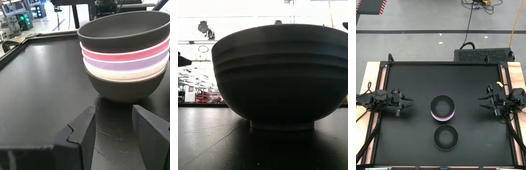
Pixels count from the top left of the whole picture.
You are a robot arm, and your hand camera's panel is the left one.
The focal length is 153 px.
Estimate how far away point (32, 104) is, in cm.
33.2
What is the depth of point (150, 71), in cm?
21.6
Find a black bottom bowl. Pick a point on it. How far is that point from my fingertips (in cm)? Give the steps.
Where the fingertips would meet: pixel (115, 113), depth ≈ 11.0 cm
Black bottom bowl: pixel (125, 87), depth ≈ 23.0 cm
Ahead = object depth − fingertip depth = 23.0 − 11.0 = 12.0 cm
Right of the fingertips ≈ 2.7 cm
Down from the fingertips ≈ -1.7 cm
Total distance = √(ahead² + right² + down²) = √(12.0² + 2.7² + (-1.7)²) = 12.4 cm
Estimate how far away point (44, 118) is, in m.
0.296
